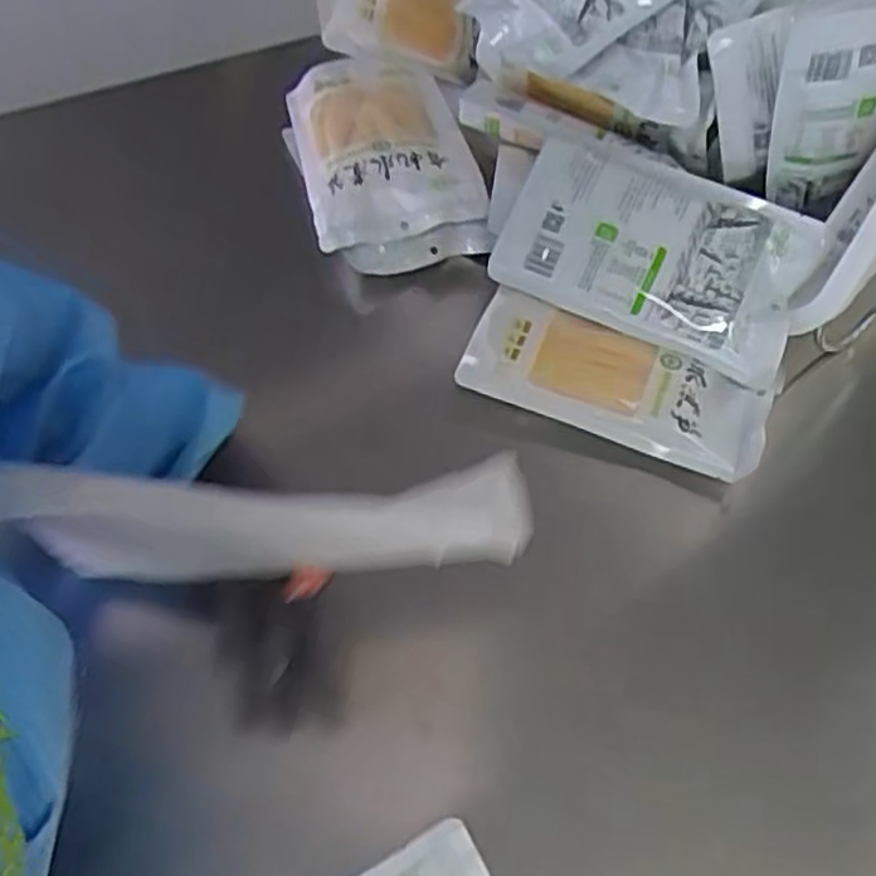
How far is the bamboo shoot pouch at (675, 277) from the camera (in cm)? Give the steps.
Endpoints: (508, 214), (788, 330)
Real size ≈ 25.5 cm
Size in the image = √((788 - 508)² + (330 - 214)²) = 303 px
Focal length ≈ 840 px
Depth = focal length · real size / size in the image = 840 · 25.5 / 303 = 70.7 cm
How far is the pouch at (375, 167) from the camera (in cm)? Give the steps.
Endpoints: (346, 58), (387, 243)
Real size ≈ 18.4 cm
Size in the image = √((387 - 346)² + (243 - 58)²) = 189 px
Depth = focal length · real size / size in the image = 840 · 18.4 / 189 = 81.8 cm
